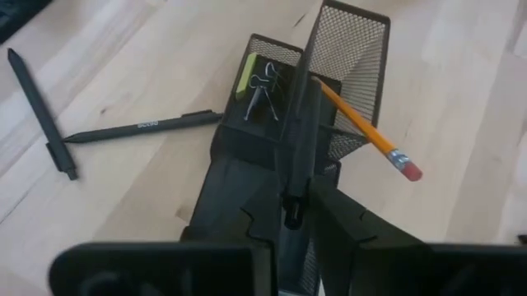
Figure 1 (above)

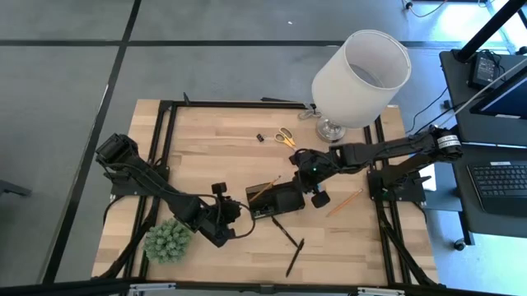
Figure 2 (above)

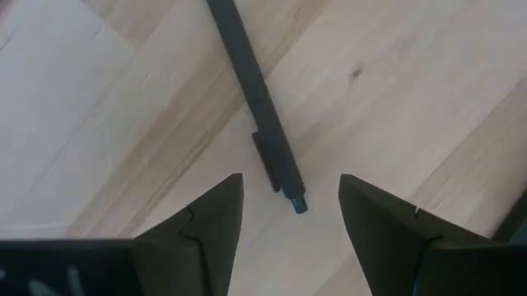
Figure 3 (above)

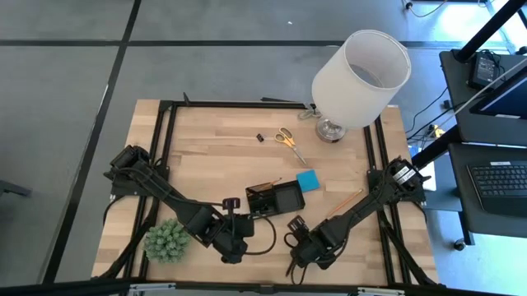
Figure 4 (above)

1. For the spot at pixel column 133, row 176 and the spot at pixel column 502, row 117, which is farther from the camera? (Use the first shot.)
The spot at pixel column 502, row 117
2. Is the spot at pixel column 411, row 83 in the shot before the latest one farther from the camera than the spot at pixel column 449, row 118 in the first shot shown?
No
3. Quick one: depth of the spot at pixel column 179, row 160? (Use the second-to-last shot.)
0.118 meters
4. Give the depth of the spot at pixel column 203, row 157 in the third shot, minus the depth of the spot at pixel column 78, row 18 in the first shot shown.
-0.158 meters
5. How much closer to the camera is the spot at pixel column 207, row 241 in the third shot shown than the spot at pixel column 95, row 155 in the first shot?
0.165 meters
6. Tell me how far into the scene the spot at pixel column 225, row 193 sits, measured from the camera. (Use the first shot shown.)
0.243 meters
